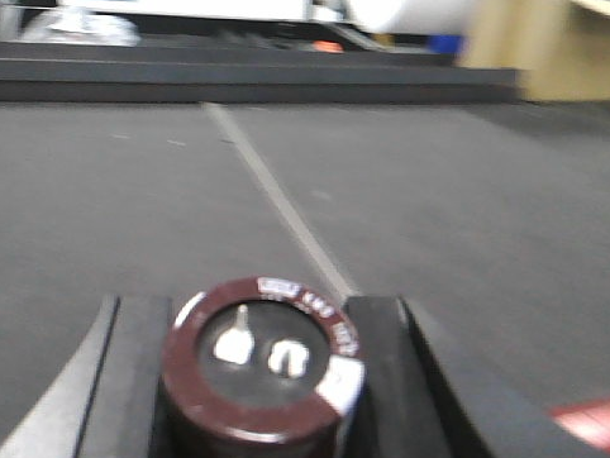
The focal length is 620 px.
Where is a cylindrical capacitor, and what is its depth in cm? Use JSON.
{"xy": [265, 370], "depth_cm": 9.1}
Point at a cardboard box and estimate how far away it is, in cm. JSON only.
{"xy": [580, 47], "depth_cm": 137.3}
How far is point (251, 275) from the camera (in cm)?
69.4
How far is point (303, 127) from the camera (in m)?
1.131
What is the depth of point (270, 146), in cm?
103.7
